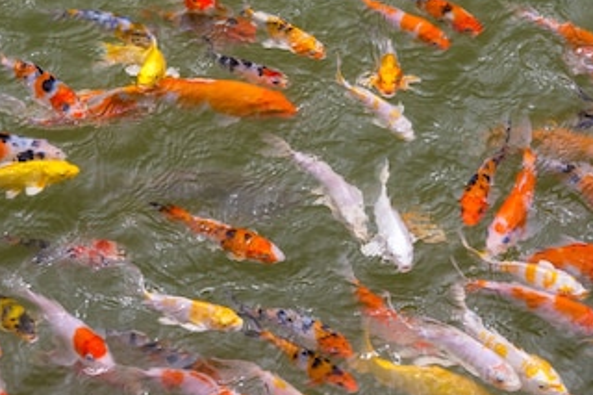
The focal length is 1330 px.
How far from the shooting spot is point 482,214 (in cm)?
670

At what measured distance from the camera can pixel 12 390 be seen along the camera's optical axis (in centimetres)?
609

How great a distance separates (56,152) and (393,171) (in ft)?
5.72

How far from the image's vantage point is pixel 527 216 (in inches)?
261

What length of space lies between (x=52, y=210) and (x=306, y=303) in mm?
1382

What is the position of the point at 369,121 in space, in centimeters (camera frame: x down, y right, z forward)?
(-41, 39, 707)

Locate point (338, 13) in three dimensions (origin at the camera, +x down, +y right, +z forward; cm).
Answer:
(-104, 24, 749)

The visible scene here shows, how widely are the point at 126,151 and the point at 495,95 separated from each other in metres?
2.03

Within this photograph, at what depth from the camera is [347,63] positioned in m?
7.29

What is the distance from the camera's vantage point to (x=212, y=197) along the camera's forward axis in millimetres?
6811

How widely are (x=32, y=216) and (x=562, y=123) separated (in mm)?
2838

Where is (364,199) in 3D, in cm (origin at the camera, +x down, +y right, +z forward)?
(1, 35, 678)

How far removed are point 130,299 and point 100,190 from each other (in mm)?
673

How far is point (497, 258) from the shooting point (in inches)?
259

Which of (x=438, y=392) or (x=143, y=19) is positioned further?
(x=143, y=19)

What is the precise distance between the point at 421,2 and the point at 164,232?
1.97 meters

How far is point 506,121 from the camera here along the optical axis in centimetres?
714

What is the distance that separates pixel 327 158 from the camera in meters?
6.95

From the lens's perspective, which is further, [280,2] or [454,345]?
[280,2]

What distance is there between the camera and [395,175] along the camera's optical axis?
693 centimetres
